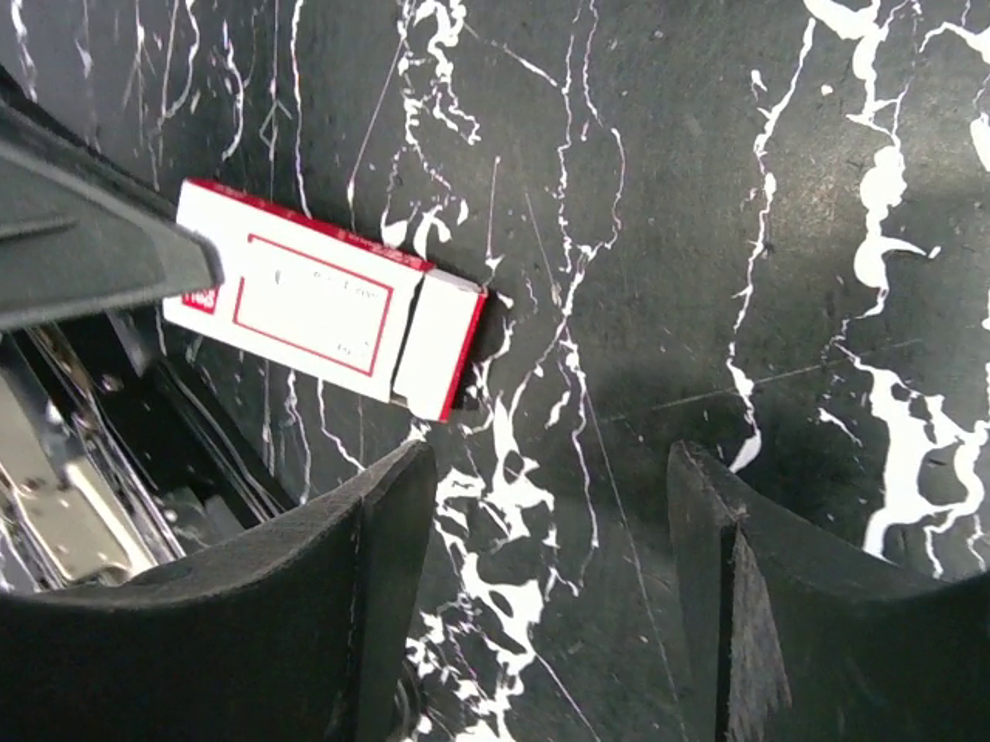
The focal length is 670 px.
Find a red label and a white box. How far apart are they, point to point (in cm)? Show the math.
Red label: at (201, 300), depth ≈ 18.2 cm
White box: at (328, 302), depth ≈ 18.0 cm
Gap in the image plane ≈ 3.6 cm
Depth gap = 18.2 − 18.0 = 0.2 cm
Distance = √(gap in the image plane² + depth gap²) = √(3.6² + 0.2²) = 3.6 cm
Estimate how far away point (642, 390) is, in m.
0.17
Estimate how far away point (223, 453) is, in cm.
22.5
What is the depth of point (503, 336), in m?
0.18
